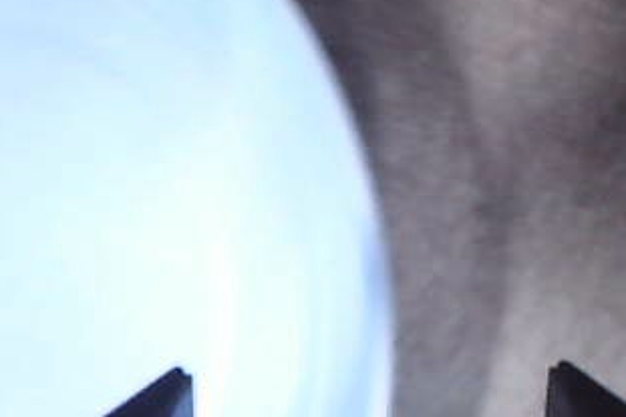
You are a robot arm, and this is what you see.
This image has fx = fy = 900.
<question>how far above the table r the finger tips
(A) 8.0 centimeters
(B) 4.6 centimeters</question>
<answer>B</answer>
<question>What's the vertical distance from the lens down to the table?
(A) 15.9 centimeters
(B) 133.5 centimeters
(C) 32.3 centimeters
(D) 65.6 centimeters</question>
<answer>A</answer>
